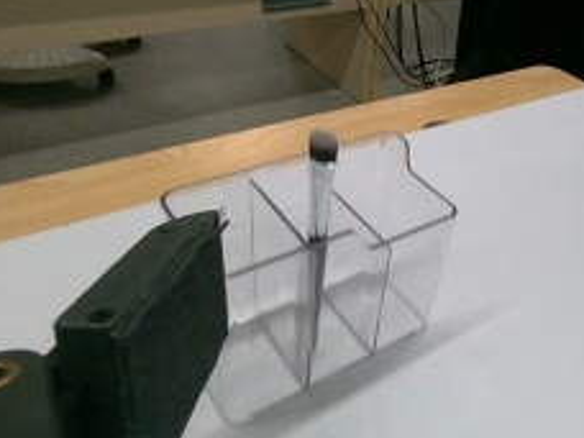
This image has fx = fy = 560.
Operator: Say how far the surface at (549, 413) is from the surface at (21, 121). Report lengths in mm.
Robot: 1752 millimeters
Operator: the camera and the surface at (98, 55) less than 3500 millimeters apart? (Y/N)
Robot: Y
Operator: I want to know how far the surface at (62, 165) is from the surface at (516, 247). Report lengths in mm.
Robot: 1400 millimeters
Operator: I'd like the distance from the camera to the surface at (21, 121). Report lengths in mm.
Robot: 1719 millimeters
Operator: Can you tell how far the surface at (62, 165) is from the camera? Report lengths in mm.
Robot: 1544 millimeters
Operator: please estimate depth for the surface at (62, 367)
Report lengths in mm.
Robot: 68 millimeters
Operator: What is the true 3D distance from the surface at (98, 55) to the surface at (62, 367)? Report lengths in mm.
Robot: 1940 millimeters
